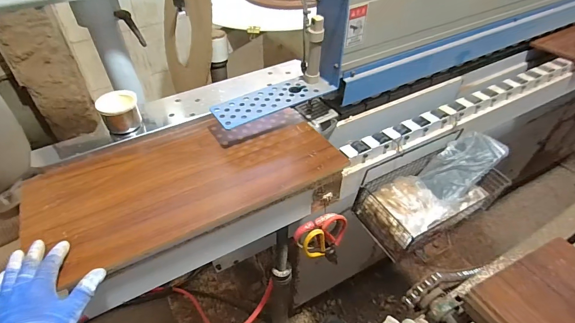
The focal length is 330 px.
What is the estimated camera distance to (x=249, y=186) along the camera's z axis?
1.696 ft

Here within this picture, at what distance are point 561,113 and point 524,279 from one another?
3.626 ft

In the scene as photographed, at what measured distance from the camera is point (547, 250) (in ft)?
2.101

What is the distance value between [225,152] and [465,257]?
1426 mm

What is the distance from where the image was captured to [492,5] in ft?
2.373

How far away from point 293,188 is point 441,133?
1.185 ft

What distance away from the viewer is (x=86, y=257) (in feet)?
1.316

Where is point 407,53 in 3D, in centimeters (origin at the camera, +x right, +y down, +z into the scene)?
(24.0, -21.8, 70.3)

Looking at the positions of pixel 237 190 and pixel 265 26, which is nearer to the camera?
pixel 237 190

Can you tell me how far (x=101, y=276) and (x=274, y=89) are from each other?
42.5 centimetres

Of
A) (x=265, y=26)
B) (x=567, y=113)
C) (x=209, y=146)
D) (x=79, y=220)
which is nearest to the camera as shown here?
(x=79, y=220)

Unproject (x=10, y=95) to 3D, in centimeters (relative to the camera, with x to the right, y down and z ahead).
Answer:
(-158.2, -37.9, 173.8)

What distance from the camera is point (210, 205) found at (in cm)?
48.4

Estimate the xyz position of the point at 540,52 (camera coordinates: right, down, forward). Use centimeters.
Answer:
(65.1, -28.1, 93.4)

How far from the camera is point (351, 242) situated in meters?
1.168

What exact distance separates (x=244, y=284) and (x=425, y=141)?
1.001m

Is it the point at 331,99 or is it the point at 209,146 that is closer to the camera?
the point at 209,146

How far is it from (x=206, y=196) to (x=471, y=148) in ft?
1.772

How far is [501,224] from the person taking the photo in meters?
1.655

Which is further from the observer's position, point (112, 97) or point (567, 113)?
point (567, 113)

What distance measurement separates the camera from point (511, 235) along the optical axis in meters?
1.556

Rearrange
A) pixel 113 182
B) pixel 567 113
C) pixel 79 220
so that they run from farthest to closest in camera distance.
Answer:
pixel 567 113, pixel 113 182, pixel 79 220

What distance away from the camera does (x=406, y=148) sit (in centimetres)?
64.4
